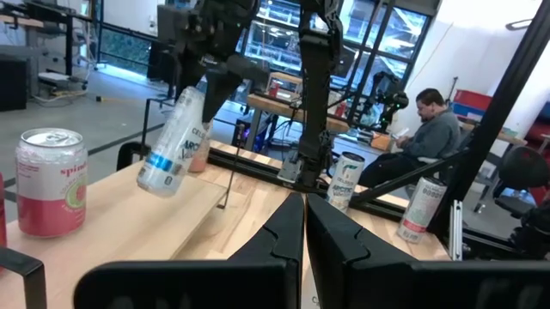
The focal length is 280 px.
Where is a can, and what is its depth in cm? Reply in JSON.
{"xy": [174, 141], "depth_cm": 38.2}
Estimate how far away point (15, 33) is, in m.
3.078
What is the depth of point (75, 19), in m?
3.756
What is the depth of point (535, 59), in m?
0.588
